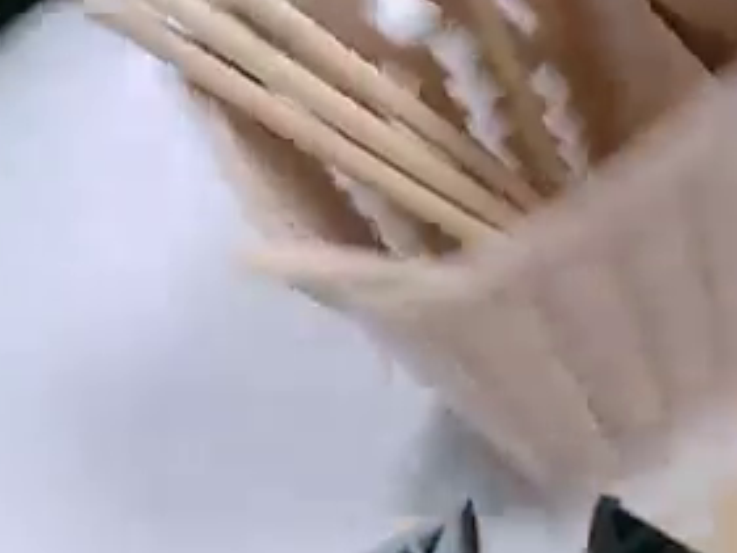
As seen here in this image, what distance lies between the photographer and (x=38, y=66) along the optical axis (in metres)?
0.439

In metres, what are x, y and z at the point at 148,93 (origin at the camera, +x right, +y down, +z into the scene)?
(-0.073, -0.062, 0.418)

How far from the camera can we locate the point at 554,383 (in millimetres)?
251

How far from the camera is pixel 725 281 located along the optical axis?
0.821 ft

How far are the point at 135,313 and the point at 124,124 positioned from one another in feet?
0.233

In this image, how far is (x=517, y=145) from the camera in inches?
10.74

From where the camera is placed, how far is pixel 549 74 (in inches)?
10.93

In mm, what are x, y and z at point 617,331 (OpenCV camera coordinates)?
(52, 11, 242)

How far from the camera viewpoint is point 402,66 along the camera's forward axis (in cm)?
25.7

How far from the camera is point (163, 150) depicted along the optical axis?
40.5cm

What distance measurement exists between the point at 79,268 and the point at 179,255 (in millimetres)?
35

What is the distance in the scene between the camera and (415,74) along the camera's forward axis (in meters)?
0.259

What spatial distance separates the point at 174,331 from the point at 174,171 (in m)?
0.057

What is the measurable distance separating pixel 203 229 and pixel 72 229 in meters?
0.047

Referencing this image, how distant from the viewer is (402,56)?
255 mm

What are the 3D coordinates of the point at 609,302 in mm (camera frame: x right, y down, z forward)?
(47, 5, 228)

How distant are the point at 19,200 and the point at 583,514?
0.221m

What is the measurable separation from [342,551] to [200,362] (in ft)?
0.252
